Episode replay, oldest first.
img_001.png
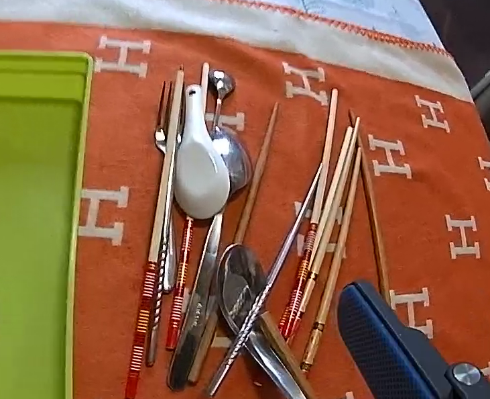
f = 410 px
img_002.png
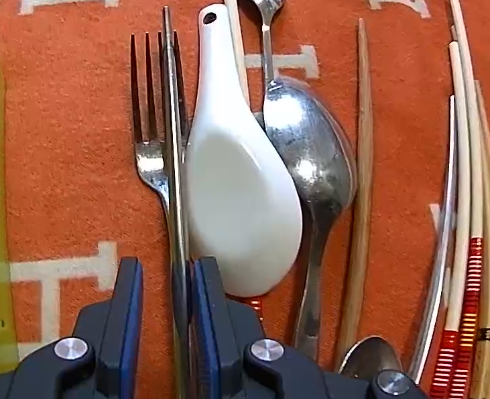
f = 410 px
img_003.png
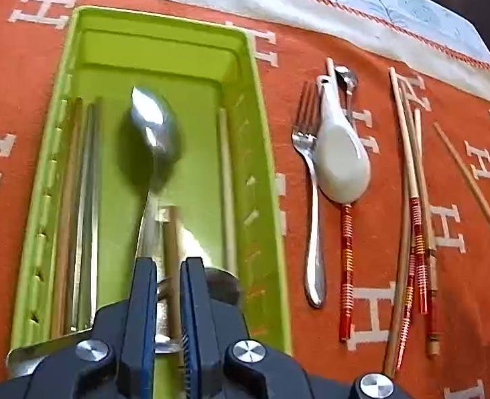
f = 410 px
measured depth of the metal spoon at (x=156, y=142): 9.2 inches.
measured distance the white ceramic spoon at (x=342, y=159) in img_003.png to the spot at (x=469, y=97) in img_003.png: 11.0 inches.
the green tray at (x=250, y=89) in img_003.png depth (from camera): 9.9 inches.
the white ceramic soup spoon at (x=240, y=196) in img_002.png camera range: 5.1 inches.
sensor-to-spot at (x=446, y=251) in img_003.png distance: 12.0 inches.
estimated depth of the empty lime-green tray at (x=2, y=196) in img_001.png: 9.9 inches.
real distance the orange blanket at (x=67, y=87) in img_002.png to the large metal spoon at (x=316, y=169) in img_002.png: 3.9 inches.
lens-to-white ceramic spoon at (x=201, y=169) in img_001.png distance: 11.5 inches.
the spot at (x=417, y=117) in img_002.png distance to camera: 7.2 inches.
